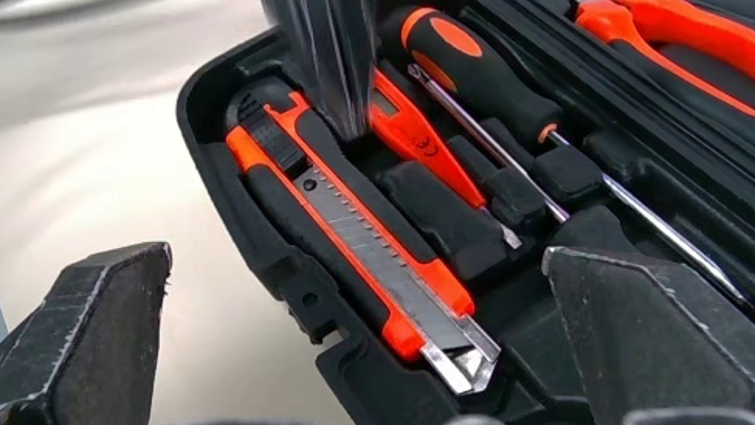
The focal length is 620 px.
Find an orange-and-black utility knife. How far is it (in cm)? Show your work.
Position in the image: (365, 250)
Edge pixels: (328, 269), (397, 211)
Span in pixels = sqrt((397 - 328)**2 + (269 - 211)**2) = 90 px
True span ~ 3.1 cm
Depth = focal length * true span / span in pixels = 620 * 3.1 / 90 = 21.4 cm
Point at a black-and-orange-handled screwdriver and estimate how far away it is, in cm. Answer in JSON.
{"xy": [489, 79], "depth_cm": 23.8}
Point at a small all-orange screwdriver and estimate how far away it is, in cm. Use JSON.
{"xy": [411, 132], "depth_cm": 23.0}
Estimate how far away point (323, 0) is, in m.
0.155
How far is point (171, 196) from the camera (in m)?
0.253
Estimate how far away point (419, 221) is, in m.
0.208
